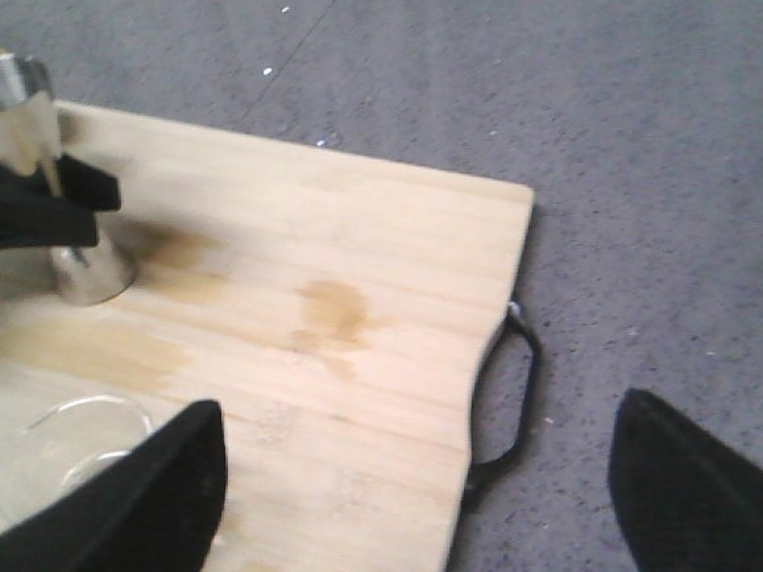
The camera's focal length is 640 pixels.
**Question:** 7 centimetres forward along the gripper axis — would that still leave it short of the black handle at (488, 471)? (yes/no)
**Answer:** Yes.

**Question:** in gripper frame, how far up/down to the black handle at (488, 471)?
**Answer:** It's 10.7 centimetres down in the gripper's frame.

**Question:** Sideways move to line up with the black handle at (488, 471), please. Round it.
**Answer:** 1 inch to the right.

